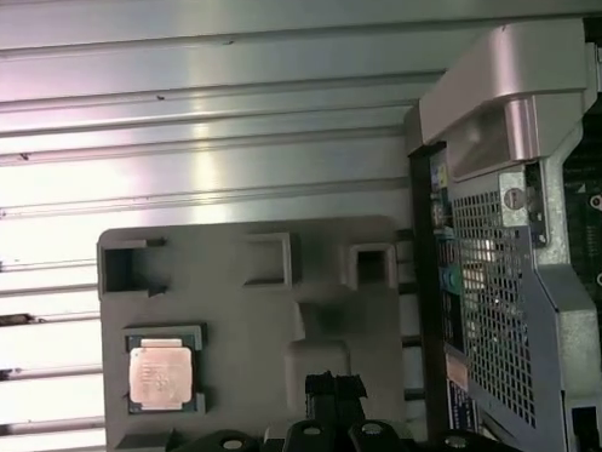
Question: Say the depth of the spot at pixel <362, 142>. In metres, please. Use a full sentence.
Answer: Relative to the camera, the spot at pixel <362, 142> sits at a depth of 0.360 m.

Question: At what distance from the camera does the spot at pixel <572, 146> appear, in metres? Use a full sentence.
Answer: The spot at pixel <572, 146> lies at roughly 0.207 m from the camera.

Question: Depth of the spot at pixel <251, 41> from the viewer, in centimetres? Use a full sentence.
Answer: The estimated depth of the spot at pixel <251, 41> from the camera is 36.0 cm.

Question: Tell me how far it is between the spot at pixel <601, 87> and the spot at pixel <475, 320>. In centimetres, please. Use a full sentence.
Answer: The distance from the spot at pixel <601, 87> to the spot at pixel <475, 320> is 14.3 cm.

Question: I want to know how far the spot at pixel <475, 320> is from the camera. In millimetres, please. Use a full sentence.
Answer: In this image, the depth of the spot at pixel <475, 320> is roughly 281 mm.

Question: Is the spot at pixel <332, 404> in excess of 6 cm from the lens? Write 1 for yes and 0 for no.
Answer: 1

